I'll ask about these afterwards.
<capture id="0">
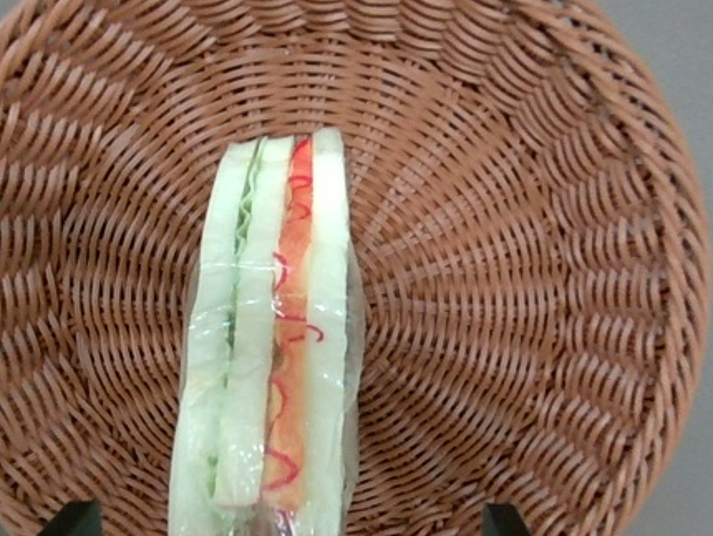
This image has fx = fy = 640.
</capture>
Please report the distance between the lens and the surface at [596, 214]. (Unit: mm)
About 253 millimetres from the camera.
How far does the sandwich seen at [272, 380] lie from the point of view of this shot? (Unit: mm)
Approximately 187 millimetres.
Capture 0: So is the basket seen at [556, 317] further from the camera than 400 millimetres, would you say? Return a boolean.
false
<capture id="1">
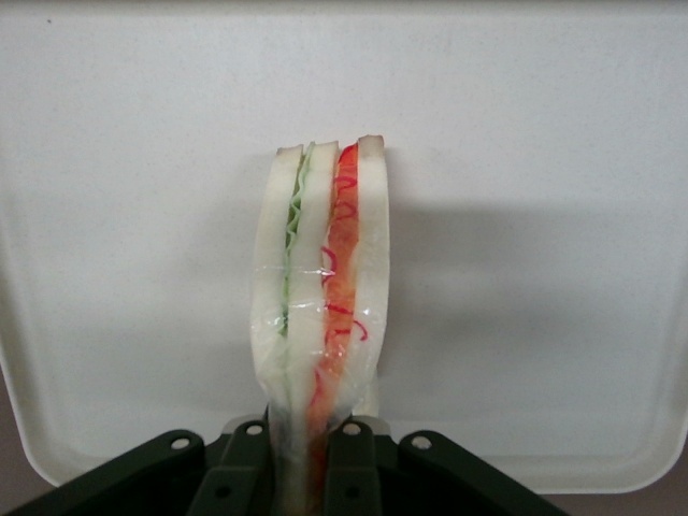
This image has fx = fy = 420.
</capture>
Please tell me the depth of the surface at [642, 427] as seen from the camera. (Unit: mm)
The surface at [642, 427] sits about 245 millimetres away.
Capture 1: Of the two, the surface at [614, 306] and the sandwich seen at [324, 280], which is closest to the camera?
Going with the sandwich seen at [324, 280].
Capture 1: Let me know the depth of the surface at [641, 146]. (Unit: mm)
That's 200 millimetres.
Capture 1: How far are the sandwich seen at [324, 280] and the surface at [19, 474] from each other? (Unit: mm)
Estimated: 266 millimetres.
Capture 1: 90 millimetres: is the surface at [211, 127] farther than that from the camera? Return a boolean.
true
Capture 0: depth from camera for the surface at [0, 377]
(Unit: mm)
The camera is 255 millimetres from the surface at [0, 377].
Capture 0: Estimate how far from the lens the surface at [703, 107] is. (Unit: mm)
277 millimetres.
